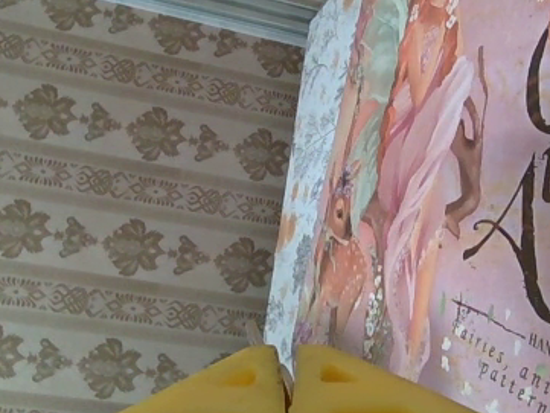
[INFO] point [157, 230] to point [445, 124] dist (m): 0.62
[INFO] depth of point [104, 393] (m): 0.71
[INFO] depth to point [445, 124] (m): 0.15
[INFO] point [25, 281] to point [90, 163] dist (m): 0.15
